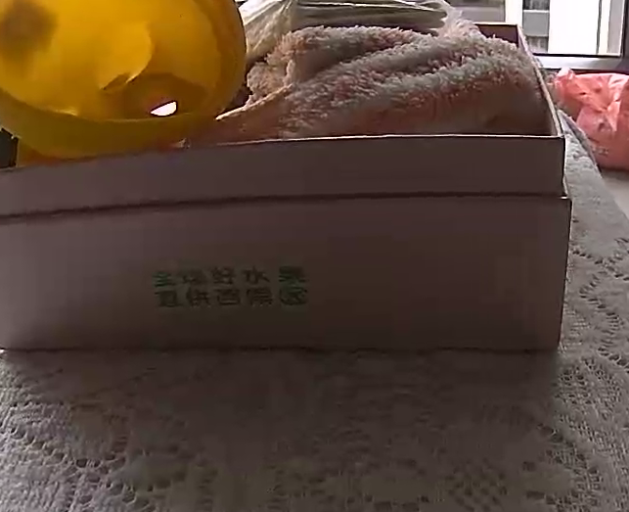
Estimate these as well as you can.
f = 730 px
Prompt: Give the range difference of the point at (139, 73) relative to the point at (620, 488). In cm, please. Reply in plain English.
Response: Relative to the point at (620, 488), the point at (139, 73) is further back by 6.0 centimetres.

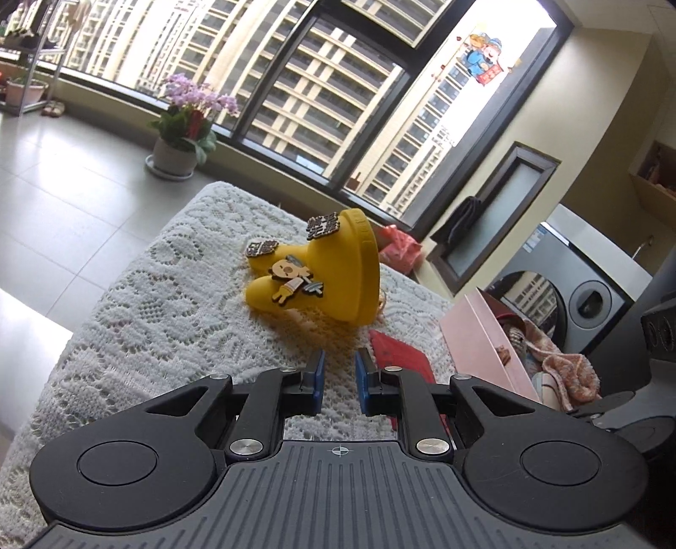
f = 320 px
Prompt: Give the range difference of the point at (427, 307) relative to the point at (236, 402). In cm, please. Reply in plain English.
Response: Relative to the point at (236, 402), the point at (427, 307) is further back by 31.6 centimetres.

